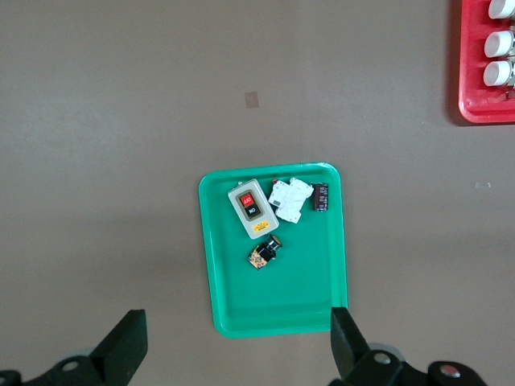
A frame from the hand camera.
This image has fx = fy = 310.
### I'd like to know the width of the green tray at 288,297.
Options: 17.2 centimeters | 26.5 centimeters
26.5 centimeters

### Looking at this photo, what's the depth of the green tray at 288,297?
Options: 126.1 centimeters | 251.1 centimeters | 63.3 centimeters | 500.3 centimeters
63.3 centimeters

